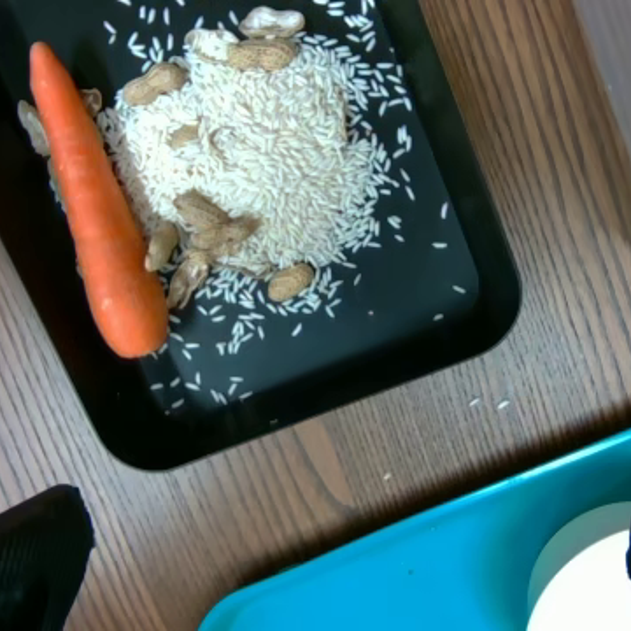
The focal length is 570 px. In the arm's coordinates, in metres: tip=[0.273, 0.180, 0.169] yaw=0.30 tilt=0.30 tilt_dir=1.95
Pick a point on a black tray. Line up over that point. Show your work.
Black tray: at (368, 349)
Spot straight below the gripper: (368, 333)
Offset right in the image ≈ 0.001 m
Offset up in the image ≈ -0.008 m
Image right, in the arm's axes = (cos(yaw), sin(yaw)) = (cos(0.30), sin(0.30)) = (0.955, 0.296)
Image up, in the arm's axes = (-sin(yaw), cos(yaw)) = (-0.296, 0.955)
Move = offset right × image right + offset up × image up = 0.001 × (0.955, 0.296) + (-0.008) × (-0.296, 0.955) = (0.003, -0.007) m
New position = tip + move = (0.273, 0.180) + (0.003, -0.007) = (0.276, 0.173) m
Length of the move = √(0.003² + (-0.007)²) = 0.008 m
Lined up already (within 0.02 m)? 0.008 < 0.02, so yes
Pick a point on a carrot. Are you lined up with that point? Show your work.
Carrot: at (123, 288)
Spot straight below the gripper: (368, 333)
Offset right in the image ≈ -0.103 m
Offset up in the image ≈ 0.022 m
Image right, in the arm's axes = (cos(yaw), sin(yaw)) = (cos(0.30), sin(0.30)) = (0.955, 0.296)
Image up, in the arm's axes = (-sin(yaw), cos(yaw)) = (-0.296, 0.955)
Move = offset right × image right + offset up × image up = -0.103 × (0.955, 0.296) + 0.022 × (-0.296, 0.955) = (-0.105, -0.009) m
New position = tip + move = (0.273, 0.180) + (-0.105, -0.009) = (0.168, 0.171) m
Length of the move = √((-0.105)² + (-0.009)²) = 0.105 m
Lined up (within 0.02 m)? 0.105 ≥ 0.02, so no
